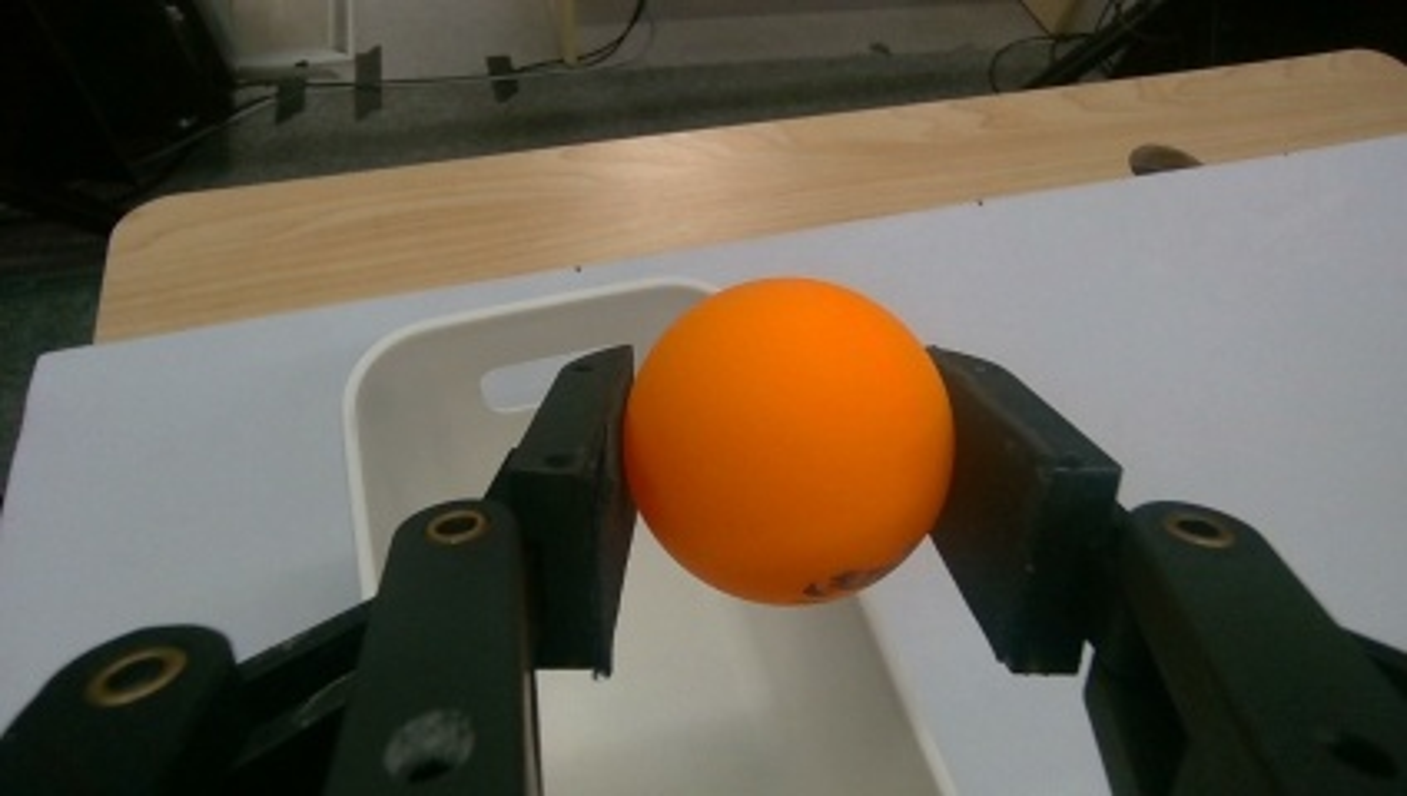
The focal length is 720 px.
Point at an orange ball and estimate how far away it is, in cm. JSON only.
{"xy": [788, 412], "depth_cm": 7.9}
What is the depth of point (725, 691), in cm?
22.3
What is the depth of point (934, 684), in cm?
23.3
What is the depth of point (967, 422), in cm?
8.9
